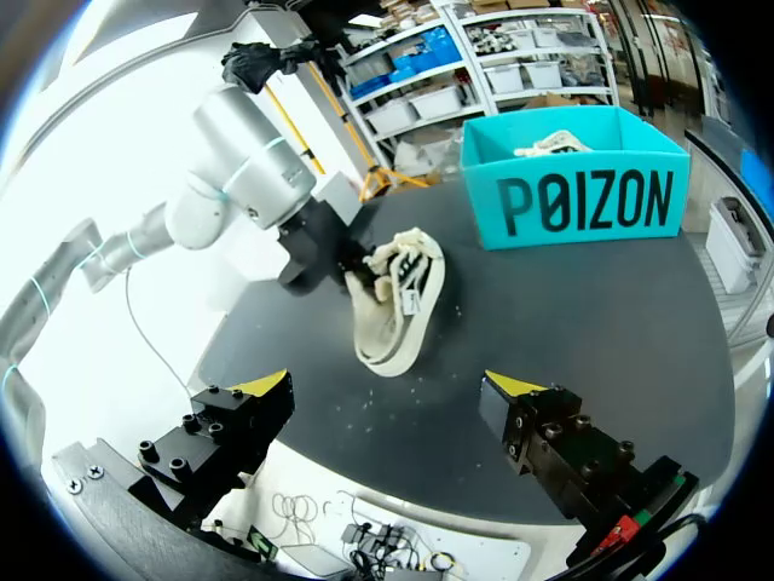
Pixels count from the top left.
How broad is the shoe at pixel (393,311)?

The shoe at pixel (393,311): about 4.8 in.

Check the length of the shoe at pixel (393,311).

It comes to about 7.3 in.

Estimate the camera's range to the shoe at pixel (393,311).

14.4 in, roughly.

